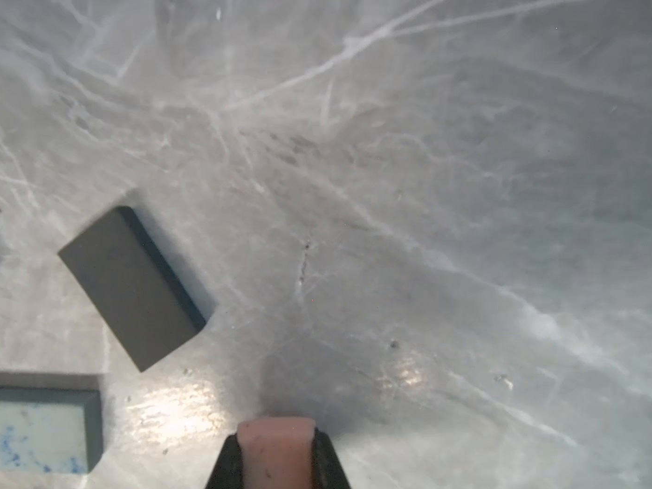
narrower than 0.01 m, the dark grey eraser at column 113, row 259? nope
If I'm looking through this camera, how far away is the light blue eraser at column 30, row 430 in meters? about 0.106 m
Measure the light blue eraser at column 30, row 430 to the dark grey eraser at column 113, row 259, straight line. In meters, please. about 0.063 m
